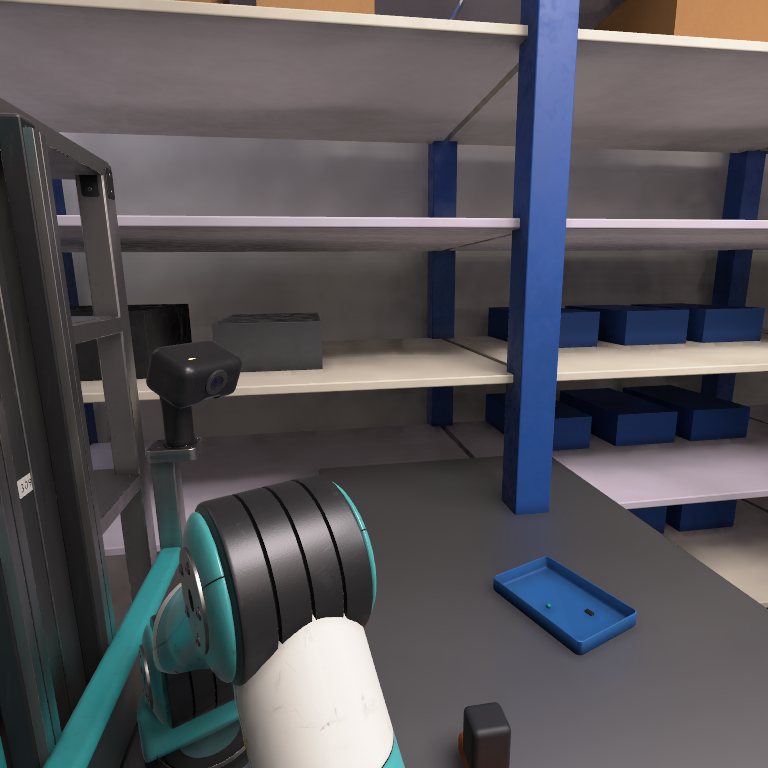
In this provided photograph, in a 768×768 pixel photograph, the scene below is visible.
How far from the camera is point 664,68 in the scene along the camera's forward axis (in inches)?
52.08

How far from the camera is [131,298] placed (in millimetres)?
2070

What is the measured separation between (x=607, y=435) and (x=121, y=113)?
6.953ft

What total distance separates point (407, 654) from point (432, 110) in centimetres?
159.0

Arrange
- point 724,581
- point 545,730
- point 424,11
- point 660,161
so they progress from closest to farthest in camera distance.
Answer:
point 545,730 → point 724,581 → point 424,11 → point 660,161

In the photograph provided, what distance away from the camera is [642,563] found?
3.609ft

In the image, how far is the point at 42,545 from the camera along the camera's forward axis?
509 millimetres

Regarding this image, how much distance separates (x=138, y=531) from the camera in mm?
829

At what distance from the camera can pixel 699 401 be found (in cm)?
208.4

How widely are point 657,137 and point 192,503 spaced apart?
2219 millimetres

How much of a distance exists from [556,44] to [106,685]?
1.418m

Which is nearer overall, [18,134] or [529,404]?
[18,134]

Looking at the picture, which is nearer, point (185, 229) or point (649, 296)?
point (185, 229)

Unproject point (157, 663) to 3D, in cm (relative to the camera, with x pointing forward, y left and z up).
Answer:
(43.6, 20.3, -25.0)

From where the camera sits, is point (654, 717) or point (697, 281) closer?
point (654, 717)

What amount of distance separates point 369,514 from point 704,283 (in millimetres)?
2193

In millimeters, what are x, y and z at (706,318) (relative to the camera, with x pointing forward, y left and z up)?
(1871, -1239, 252)

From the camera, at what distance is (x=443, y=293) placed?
2.103m

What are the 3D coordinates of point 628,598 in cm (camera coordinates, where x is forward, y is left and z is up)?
(98.0, -49.2, -43.2)

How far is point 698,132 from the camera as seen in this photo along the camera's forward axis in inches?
75.14

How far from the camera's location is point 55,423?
1.703 feet

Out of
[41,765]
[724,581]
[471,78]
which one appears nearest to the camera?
[41,765]

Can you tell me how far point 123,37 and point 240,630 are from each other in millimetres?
1385
